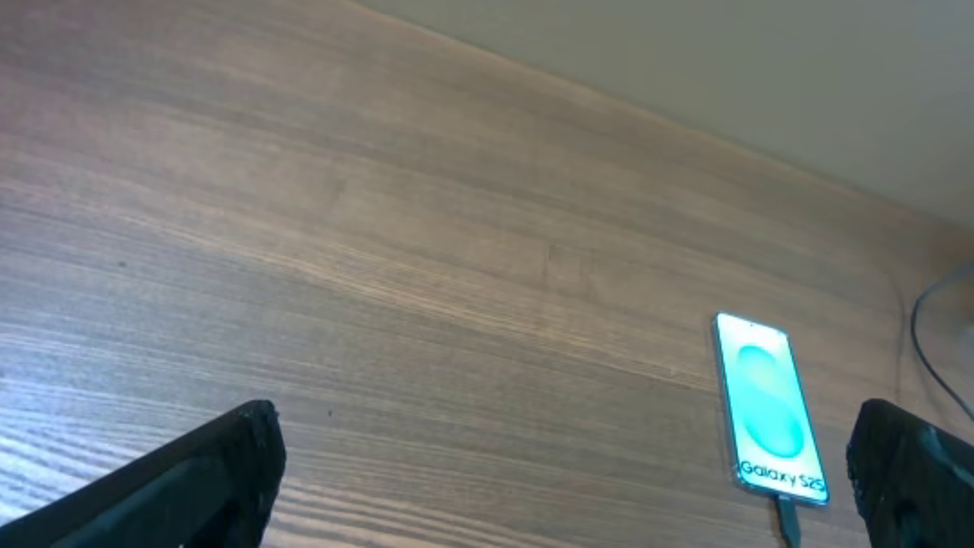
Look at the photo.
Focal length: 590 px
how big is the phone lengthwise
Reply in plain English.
I'd guess 139 millimeters.

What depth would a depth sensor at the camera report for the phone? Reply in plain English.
About 388 millimeters.

